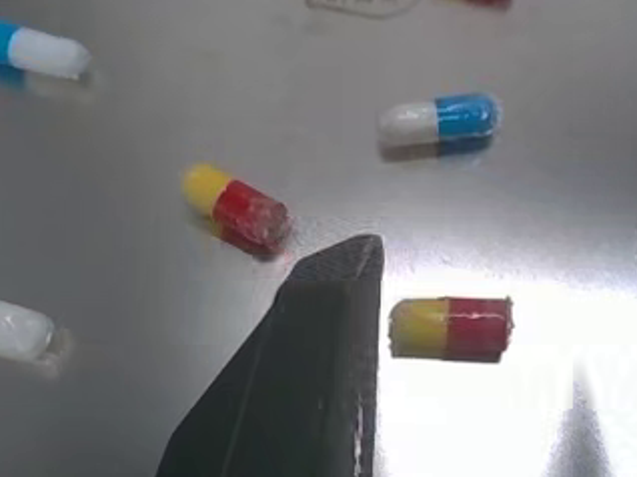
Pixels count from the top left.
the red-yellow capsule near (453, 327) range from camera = 12.1 cm
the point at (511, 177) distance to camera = 13.5 cm
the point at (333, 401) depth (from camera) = 7.0 cm
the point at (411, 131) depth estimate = 13.7 cm
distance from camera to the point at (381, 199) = 13.5 cm
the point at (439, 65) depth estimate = 14.7 cm
